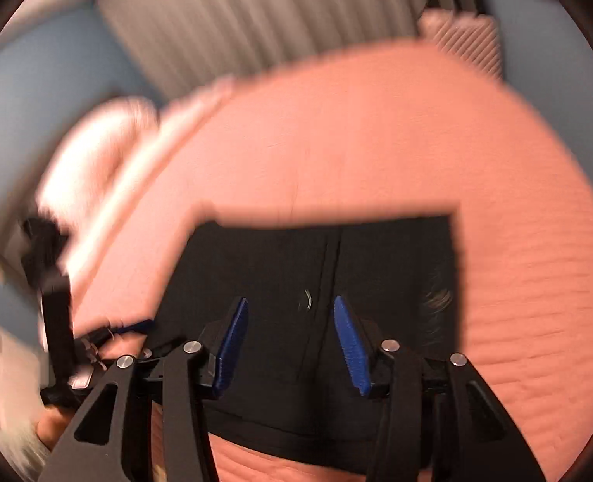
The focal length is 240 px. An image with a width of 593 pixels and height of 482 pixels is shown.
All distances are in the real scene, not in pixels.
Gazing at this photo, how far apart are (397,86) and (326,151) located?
29.3cm

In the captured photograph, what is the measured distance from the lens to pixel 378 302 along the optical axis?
0.630 feet

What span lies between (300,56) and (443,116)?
135.0 cm

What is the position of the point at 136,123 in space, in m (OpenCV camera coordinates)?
(-0.817, -0.601, 0.917)

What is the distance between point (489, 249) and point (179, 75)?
2245 millimetres

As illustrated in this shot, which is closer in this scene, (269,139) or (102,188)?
(269,139)

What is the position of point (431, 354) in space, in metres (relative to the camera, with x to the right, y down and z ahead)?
(0.106, 0.088, 0.150)

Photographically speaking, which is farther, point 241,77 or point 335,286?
point 241,77

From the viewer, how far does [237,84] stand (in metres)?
1.16

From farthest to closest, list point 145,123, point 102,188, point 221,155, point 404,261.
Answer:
point 145,123
point 102,188
point 221,155
point 404,261

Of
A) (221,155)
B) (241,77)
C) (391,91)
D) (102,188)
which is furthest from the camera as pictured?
(241,77)

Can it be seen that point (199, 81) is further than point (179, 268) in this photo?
Yes

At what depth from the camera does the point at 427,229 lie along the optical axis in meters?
0.21

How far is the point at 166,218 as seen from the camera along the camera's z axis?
46.1 centimetres

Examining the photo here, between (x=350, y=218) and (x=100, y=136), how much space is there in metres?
1.14

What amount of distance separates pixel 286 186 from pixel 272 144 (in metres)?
0.16

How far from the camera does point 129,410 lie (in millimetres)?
43

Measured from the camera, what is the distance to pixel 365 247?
0.754 feet

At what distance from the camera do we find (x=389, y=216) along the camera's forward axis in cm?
24.2

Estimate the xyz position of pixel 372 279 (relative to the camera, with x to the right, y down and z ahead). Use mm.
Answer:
(69, 34, 207)

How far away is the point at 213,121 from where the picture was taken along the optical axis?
79.1 centimetres

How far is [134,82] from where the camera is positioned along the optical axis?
1.45 metres

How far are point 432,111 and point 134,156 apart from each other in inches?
45.12
